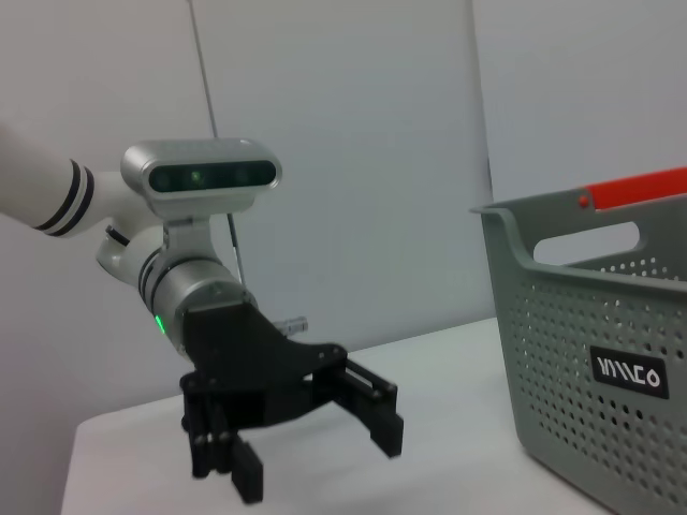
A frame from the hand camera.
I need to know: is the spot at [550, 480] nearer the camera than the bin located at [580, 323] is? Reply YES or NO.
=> NO
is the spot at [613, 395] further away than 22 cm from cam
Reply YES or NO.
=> YES
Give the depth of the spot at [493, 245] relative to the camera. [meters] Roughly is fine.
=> That's 0.48 m.
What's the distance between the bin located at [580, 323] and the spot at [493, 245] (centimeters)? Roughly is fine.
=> approx 10 cm
